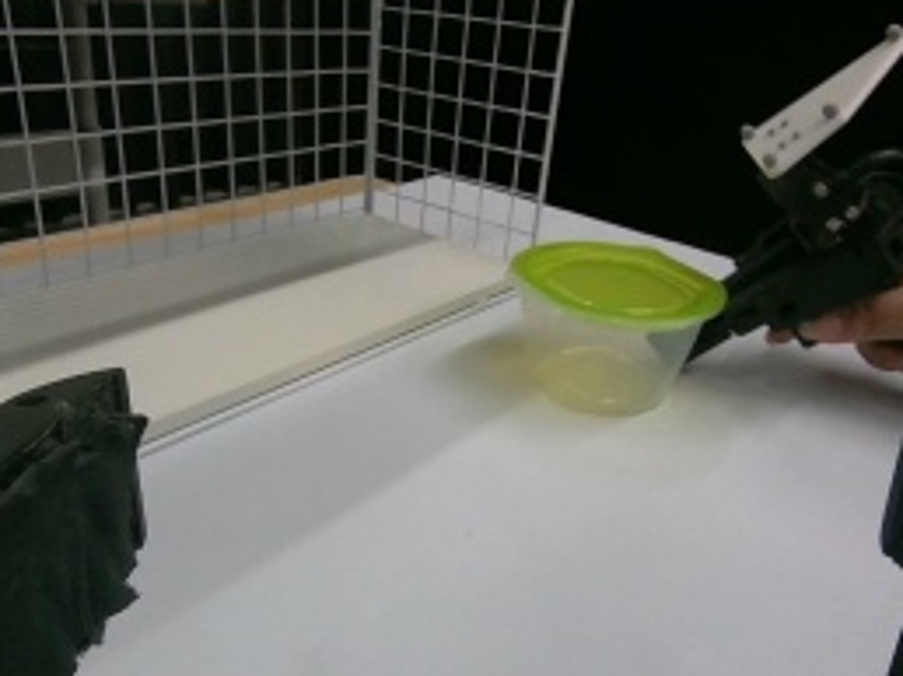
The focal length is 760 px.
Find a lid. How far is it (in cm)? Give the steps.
Location: (624, 285)
Opposite edges: (511, 275), (724, 294)
Size in pixels = √((724 - 511)² + (294 - 275)²) = 214 px
Physical size ≈ 11.3 cm
Distance = focal length · physical size / size in pixels = 760 · 11.3 / 214 = 40.1 cm
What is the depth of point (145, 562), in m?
0.265
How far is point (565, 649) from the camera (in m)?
0.248
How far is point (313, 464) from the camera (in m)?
0.325
